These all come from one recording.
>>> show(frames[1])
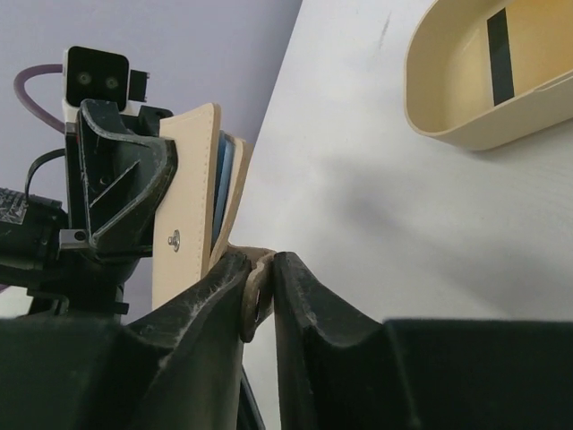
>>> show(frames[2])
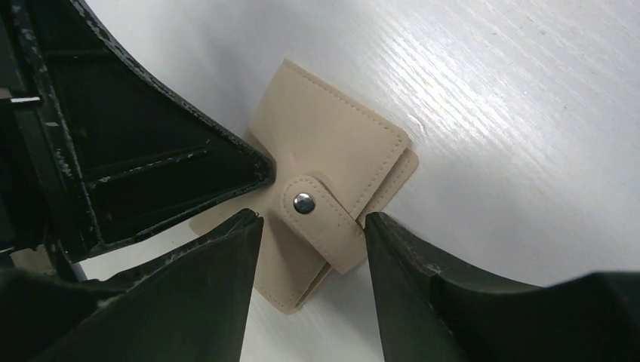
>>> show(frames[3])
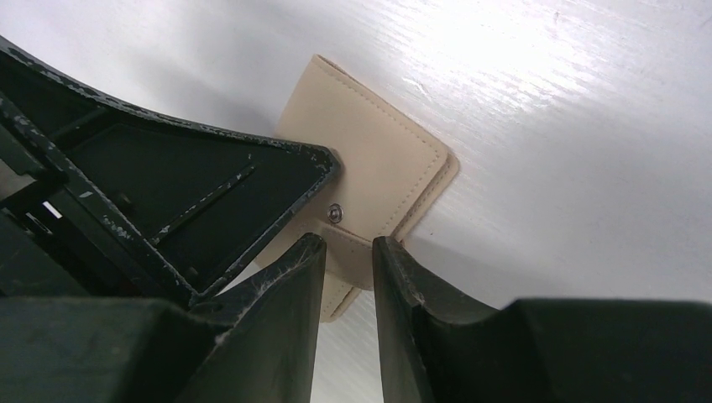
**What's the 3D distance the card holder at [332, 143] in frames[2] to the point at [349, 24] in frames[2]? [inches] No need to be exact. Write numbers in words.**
Two inches

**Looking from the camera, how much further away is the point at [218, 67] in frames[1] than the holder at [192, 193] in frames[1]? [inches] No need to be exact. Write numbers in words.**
Twenty inches

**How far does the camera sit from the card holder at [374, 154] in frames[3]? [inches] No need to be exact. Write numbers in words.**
Six inches

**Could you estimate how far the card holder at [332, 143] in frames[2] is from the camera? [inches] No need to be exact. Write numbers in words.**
Six inches

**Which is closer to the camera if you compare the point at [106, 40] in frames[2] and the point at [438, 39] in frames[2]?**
The point at [106, 40] in frames[2]

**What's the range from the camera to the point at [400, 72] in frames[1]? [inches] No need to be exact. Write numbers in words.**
Thirteen inches

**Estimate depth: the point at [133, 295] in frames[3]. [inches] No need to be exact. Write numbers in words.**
Four inches

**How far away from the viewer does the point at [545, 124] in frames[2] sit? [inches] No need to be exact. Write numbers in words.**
Five inches

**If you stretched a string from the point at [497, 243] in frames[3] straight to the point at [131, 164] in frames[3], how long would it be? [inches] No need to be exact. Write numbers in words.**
Five inches

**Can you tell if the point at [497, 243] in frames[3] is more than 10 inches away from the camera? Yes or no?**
No

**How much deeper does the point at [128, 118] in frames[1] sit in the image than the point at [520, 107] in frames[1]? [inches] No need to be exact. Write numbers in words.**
Two inches

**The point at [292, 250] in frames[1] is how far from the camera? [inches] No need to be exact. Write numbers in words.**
Eighteen inches

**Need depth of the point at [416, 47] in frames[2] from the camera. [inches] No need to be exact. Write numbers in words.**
Six inches

